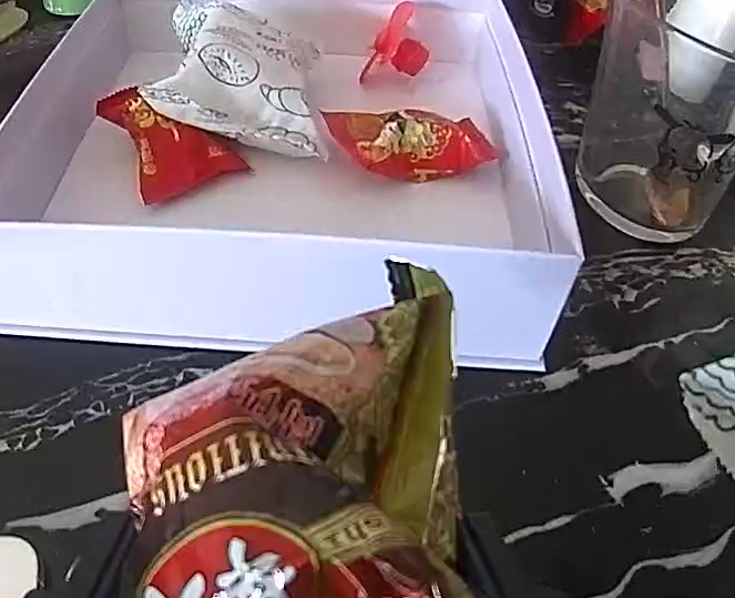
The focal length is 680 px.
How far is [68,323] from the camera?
24.5 centimetres

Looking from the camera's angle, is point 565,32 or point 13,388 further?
point 565,32

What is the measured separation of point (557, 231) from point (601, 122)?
0.279 ft

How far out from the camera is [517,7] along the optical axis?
1.453ft

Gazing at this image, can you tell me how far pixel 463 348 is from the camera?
0.249 meters

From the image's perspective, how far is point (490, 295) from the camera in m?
0.226

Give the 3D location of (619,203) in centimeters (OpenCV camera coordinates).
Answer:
(11.8, -4.5, 30.3)

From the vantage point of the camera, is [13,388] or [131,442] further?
[13,388]

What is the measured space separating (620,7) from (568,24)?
195mm

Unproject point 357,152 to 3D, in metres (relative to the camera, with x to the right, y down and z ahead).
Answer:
(-0.004, -0.064, 0.292)

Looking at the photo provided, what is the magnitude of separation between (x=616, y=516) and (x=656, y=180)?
14.7 centimetres

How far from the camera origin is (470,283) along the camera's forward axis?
22.2cm

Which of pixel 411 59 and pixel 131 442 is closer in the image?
pixel 131 442

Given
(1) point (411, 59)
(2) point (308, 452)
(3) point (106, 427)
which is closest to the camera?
(2) point (308, 452)

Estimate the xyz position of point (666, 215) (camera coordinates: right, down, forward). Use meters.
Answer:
(0.140, -0.040, 0.294)

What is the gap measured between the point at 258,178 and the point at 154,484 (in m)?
0.243

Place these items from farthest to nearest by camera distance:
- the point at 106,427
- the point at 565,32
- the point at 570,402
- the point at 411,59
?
the point at 565,32, the point at 411,59, the point at 570,402, the point at 106,427

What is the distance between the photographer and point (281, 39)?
1.032ft

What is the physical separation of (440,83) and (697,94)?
169 millimetres

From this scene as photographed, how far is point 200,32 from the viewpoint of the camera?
294 mm

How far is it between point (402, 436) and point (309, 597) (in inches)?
1.63

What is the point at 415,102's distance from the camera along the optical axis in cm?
36.3

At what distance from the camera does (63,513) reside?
0.202 m
